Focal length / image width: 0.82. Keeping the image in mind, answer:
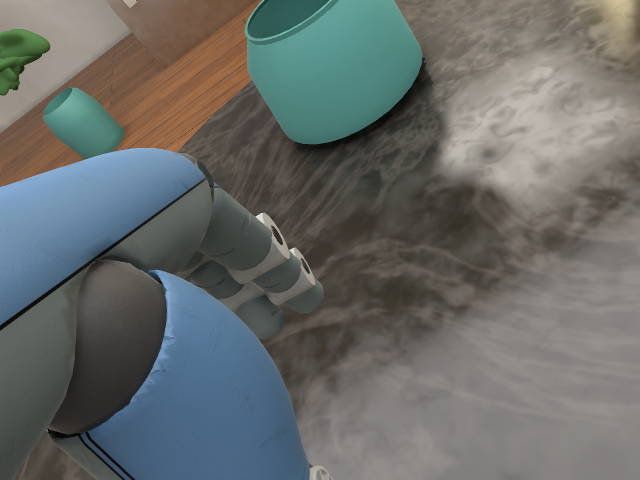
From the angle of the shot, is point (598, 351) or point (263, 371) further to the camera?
point (598, 351)

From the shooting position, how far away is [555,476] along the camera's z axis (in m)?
0.410

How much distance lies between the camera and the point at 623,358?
43.6 cm

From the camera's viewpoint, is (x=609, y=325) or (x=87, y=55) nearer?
(x=609, y=325)

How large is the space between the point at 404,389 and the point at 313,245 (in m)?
0.253

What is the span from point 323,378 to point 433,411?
0.432 feet

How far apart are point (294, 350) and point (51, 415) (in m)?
0.531

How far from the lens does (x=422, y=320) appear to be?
55.4cm

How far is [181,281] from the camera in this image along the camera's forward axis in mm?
126

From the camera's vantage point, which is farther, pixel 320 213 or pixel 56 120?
pixel 56 120

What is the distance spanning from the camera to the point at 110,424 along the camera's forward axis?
107mm

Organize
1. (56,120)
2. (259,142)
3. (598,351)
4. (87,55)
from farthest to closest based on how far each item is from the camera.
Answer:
(87,55) > (56,120) > (259,142) > (598,351)

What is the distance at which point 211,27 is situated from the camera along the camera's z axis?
9.310 feet

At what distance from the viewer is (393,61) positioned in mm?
753

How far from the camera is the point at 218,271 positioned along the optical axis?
29.1 centimetres

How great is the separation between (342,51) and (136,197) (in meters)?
0.624

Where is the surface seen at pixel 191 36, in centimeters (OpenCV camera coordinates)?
(-68.9, -109.1, 283.8)

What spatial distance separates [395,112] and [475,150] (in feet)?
0.567

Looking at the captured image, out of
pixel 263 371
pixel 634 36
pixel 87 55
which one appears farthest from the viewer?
pixel 87 55

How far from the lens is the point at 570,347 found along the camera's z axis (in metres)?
0.462

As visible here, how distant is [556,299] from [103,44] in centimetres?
393.2

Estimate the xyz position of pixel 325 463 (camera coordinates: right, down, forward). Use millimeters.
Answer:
(5, 217, 514)

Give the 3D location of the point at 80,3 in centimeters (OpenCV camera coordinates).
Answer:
(-159.5, -157.5, 352.4)
